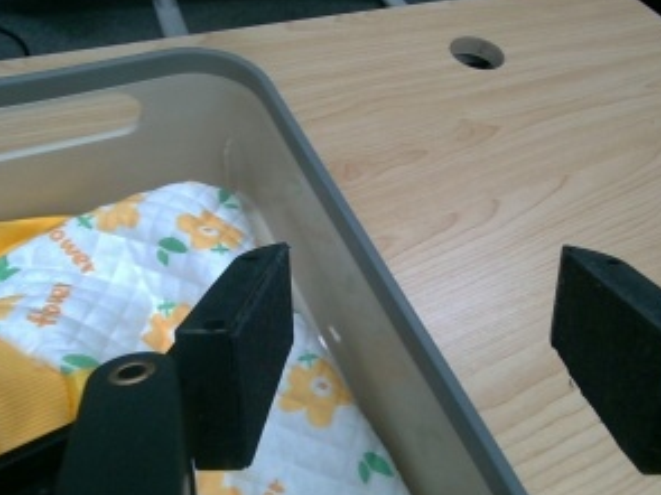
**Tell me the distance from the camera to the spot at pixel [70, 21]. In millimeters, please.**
1424 millimeters

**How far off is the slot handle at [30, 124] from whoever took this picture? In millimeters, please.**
264 millimeters

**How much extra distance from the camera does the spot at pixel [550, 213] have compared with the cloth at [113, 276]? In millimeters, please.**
94 millimeters

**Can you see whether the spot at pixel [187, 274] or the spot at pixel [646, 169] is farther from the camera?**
The spot at pixel [646, 169]

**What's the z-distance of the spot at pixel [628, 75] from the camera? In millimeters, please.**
415 millimeters

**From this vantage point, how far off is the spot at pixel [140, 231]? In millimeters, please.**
224 millimeters

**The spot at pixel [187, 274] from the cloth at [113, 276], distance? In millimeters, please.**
30 millimeters

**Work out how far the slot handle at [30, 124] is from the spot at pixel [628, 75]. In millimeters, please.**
459 millimeters

